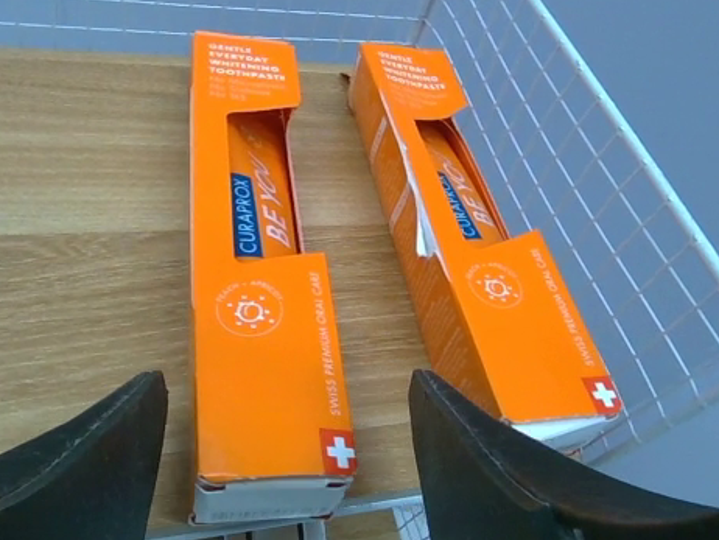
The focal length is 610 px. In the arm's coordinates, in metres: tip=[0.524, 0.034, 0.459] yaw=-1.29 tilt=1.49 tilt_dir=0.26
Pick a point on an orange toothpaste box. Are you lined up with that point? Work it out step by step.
Orange toothpaste box: at (273, 424)
Going straight down, the gripper lands at: (286, 384)
Offset right in the image ≈ -0.004 m
Offset up in the image ≈ -0.014 m
Image right, in the arm's axes = (cos(yaw), sin(yaw)) = (cos(-1.29), sin(-1.29)) = (0.277, -0.961)
Image up, in the arm's axes = (-sin(yaw), cos(yaw)) = (0.961, 0.277)
Move = offset right · image right + offset up · image up = -0.004 · (0.277, -0.961) + (-0.014) · (0.961, 0.277) = (-0.015, 0.000) m
Target = tip + move = (0.524, 0.034) + (-0.015, 0.000) = (0.509, 0.034) m
Length of the move = √((-0.015)² + 0.000²) = 0.015 m
Lined up (within 0.02 m)? 0.015 < 0.02, so yes
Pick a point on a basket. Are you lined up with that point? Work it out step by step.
Basket: at (682, 338)
Going straight down, the gripper lands at: (286, 384)
Offset right in the image ≈ 0.097 m
Offset up in the image ≈ 0.011 m
Image right, in the arm's axes = (cos(yaw), sin(yaw)) = (cos(-1.29), sin(-1.29)) = (0.277, -0.961)
Image up, in the arm's axes = (-sin(yaw), cos(yaw)) = (0.961, 0.277)
Move = offset right · image right + offset up · image up = 0.097 · (0.277, -0.961) + 0.011 · (0.961, 0.277) = (0.037, -0.090) m
Target = tip + move = (0.524, 0.034) + (0.037, -0.090) = (0.561, -0.056) m
Length of the move = √(0.037² + (-0.090)²) = 0.097 m
Lined up (within 0.02 m)? 0.097 ≥ 0.02, so no
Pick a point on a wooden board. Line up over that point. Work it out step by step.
Wooden board: at (0, 192)
Going straight down, the gripper lands at: (286, 384)
Offset right in the image ≈ -0.089 m
Offset up in the image ≈ 0.073 m
Image right, in the arm's axes = (cos(yaw), sin(yaw)) = (cos(-1.29), sin(-1.29)) = (0.277, -0.961)
Image up, in the arm's axes = (-sin(yaw), cos(yaw)) = (0.961, 0.277)
Move = offset right · image right + offset up · image up = -0.089 · (0.277, -0.961) + 0.073 · (0.961, 0.277) = (0.045, 0.106) m
Target = tip + move = (0.524, 0.034) + (0.045, 0.106) = (0.569, 0.140) m
Length of the move = √(0.045² + 0.106²) = 0.115 m
Lined up before moving (within 0.02 m)? 0.115 ≥ 0.02, so no
